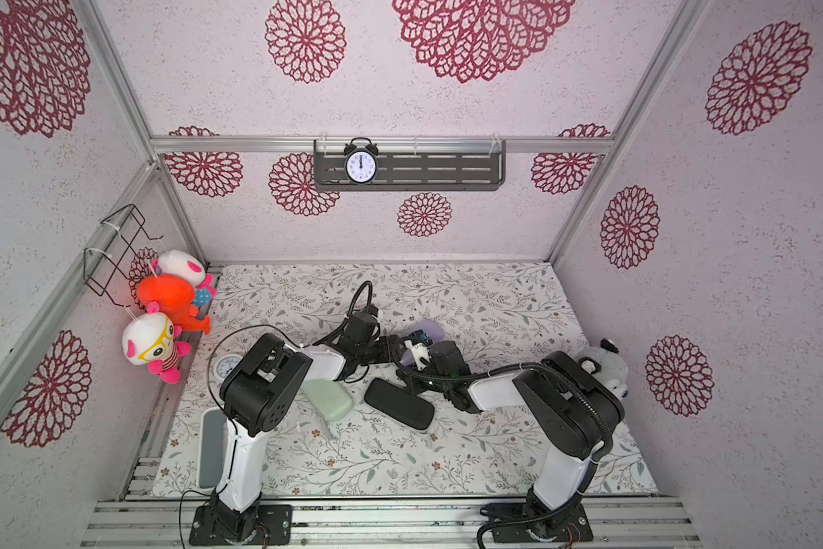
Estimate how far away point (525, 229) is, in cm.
118.5
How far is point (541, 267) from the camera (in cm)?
123.9
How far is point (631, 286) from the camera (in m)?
0.932
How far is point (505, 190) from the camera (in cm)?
108.9
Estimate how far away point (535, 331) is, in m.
1.072
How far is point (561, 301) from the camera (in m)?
1.141
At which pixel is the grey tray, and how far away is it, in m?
(212, 425), 0.842 m
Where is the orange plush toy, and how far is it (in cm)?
(164, 293), 91.6 cm
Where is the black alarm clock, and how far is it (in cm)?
(361, 167), 92.0 cm
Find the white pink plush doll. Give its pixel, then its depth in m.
(175, 262), 0.961 m
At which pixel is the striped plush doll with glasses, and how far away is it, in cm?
(149, 338), 81.3 cm
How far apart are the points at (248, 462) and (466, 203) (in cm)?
91.4
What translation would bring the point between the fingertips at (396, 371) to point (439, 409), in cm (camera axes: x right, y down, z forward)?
10.3, 8.2, -5.4
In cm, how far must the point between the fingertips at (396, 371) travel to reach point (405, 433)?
16.0
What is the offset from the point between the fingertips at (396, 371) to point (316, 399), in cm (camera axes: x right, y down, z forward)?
-20.3, 5.6, -6.5
